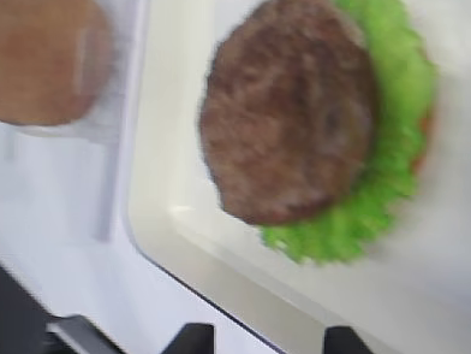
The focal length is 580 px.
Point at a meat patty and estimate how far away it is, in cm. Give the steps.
Location: (290, 102)
Edges: (263, 4), (312, 214)
Size in pixels = sqrt((312 - 263)^2 + (214 - 4)^2) = 216 px
Physical size: about 8.1 cm
Depth = focal length * physical size / size in pixels = 580 * 8.1 / 216 = 21.8 cm
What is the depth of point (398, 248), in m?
0.239
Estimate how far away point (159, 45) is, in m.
0.311
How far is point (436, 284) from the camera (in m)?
0.229
